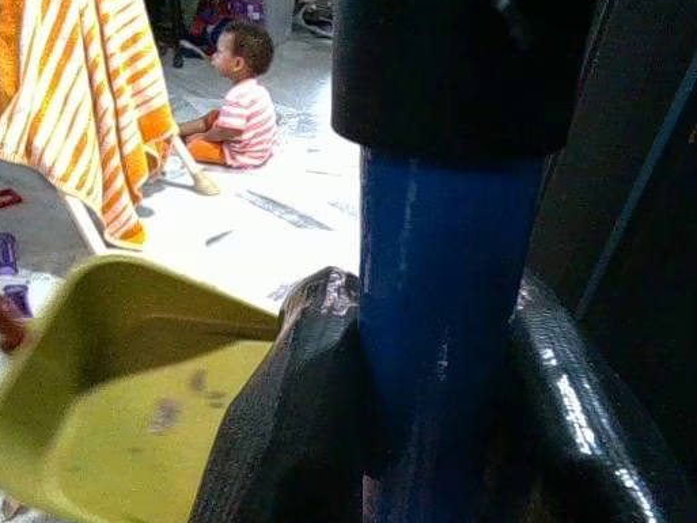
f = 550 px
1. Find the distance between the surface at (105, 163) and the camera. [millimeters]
1254 millimeters
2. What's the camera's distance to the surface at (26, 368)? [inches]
19.9 inches
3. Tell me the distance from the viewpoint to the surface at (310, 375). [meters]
0.065 meters
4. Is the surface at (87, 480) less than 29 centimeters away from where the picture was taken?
no
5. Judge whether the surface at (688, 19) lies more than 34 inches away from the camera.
no
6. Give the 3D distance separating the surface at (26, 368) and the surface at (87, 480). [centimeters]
13.5 centimeters
